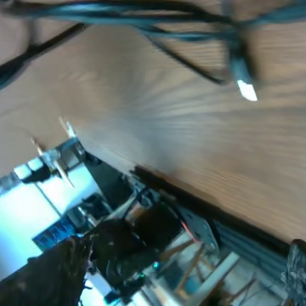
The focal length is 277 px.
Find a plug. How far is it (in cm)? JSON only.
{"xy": [247, 89], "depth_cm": 21.8}
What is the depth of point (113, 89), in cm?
43.8
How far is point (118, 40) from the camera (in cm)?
33.4
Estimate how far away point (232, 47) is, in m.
0.205
